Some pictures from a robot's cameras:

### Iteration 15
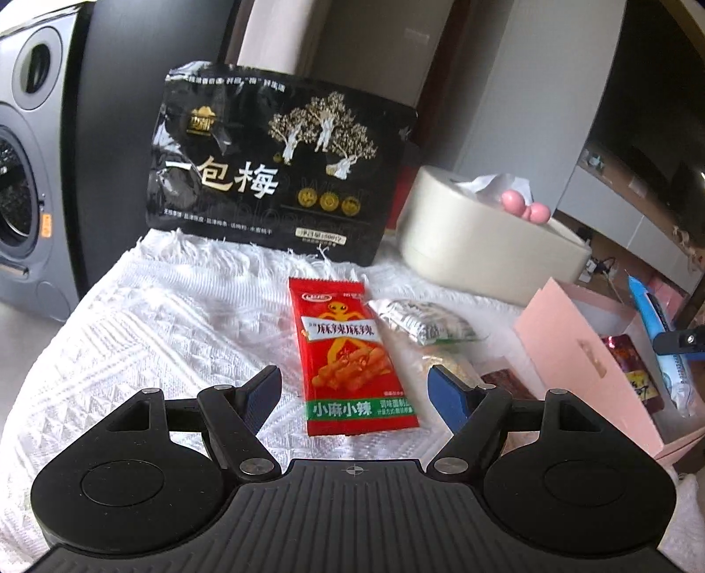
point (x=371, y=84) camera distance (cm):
69
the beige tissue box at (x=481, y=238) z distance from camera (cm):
30

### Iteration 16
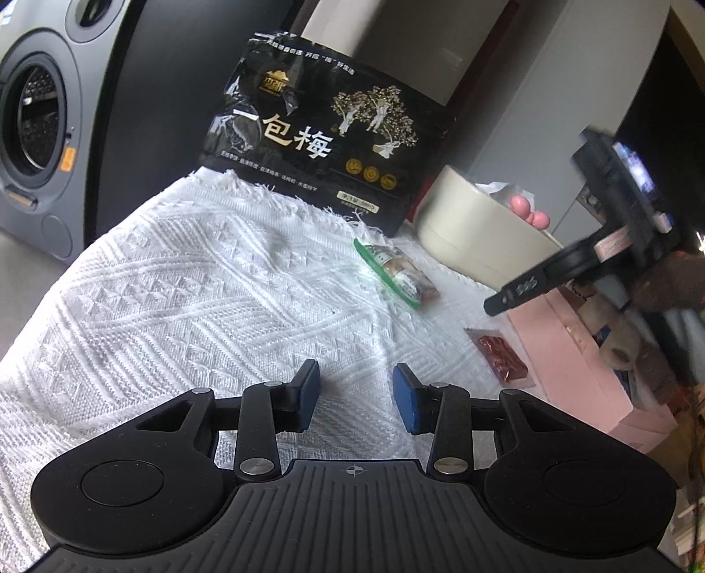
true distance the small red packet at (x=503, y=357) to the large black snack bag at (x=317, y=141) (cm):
27
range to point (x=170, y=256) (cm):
18
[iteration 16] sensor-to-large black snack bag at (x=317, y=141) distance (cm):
31
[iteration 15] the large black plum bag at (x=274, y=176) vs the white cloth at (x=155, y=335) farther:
large black plum bag
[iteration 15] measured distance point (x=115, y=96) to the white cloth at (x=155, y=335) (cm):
55
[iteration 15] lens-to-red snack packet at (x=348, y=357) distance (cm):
20
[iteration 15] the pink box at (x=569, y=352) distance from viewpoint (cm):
22
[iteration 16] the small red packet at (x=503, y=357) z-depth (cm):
26
